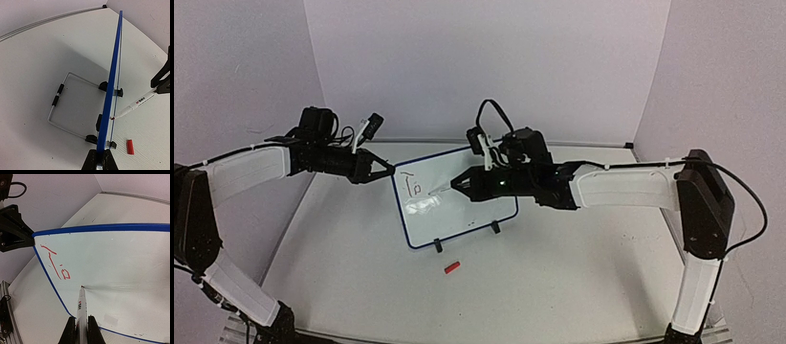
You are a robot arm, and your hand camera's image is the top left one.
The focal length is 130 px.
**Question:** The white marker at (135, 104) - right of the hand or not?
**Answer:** yes

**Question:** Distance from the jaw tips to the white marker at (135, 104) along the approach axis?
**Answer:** ~9.8 centimeters

